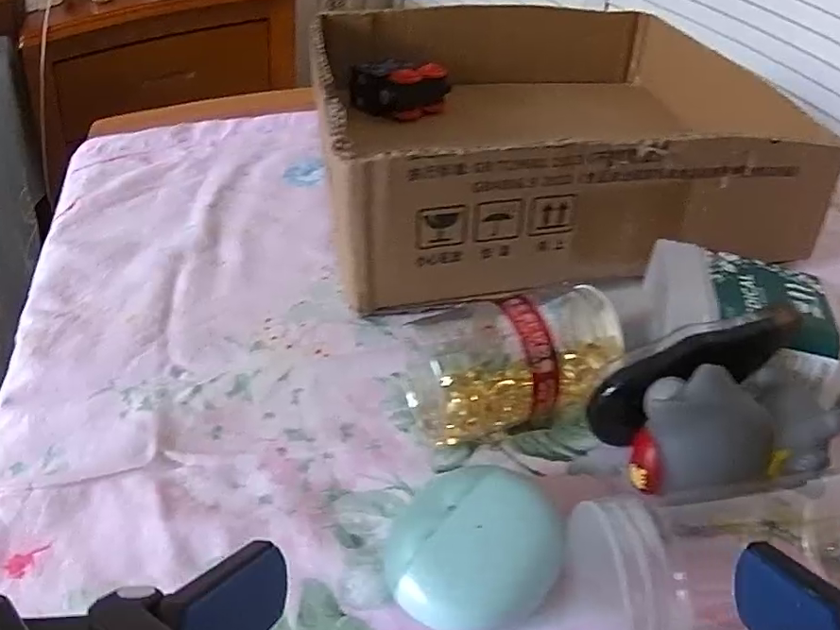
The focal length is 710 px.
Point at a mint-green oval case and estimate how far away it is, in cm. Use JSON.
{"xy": [473, 547], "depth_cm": 19.8}
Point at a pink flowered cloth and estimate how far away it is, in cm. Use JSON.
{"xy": [162, 332], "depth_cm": 27.9}
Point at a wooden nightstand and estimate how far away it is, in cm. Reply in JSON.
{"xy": [162, 30], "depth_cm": 91.5}
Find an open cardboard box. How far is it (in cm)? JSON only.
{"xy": [577, 200], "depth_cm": 28.7}
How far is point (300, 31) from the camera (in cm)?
140.2
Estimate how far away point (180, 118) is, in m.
0.428
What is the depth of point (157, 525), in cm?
21.2
